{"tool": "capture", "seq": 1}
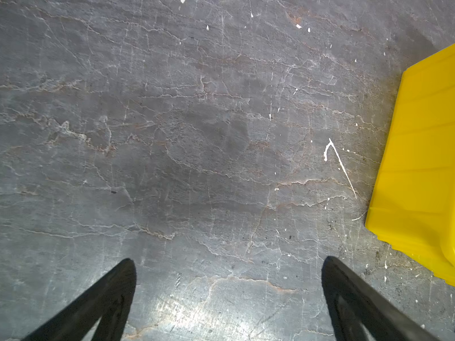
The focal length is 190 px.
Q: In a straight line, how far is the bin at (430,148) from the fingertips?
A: Estimated at 22.7 centimeters.
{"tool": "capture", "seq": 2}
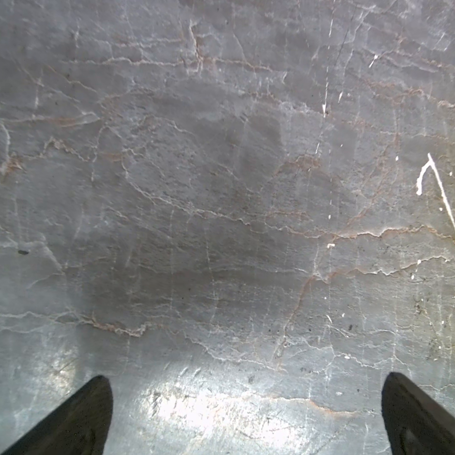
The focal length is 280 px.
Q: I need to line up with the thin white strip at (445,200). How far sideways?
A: Something like 12.7 centimeters right.
